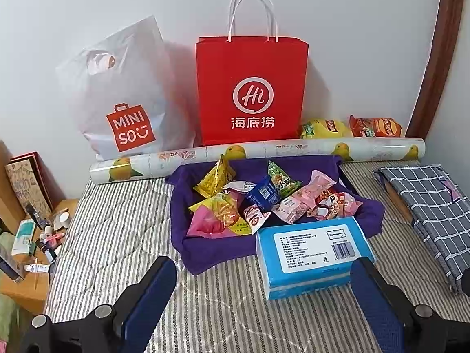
> Set the gripper width for the blue tissue pack at (311, 255): how wide is it? In millimeters, please. Roughly is fine. Answer in JSON.
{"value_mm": 96}
